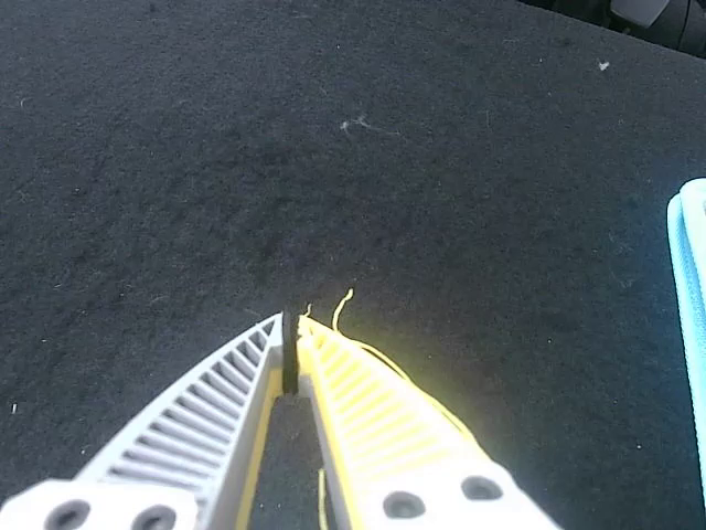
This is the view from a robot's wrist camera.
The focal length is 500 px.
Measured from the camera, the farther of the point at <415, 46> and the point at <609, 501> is the point at <415, 46>.
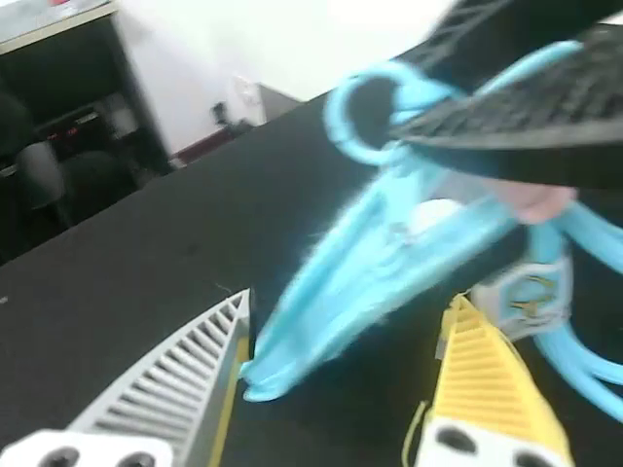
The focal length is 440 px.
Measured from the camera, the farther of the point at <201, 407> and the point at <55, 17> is the point at <55, 17>.
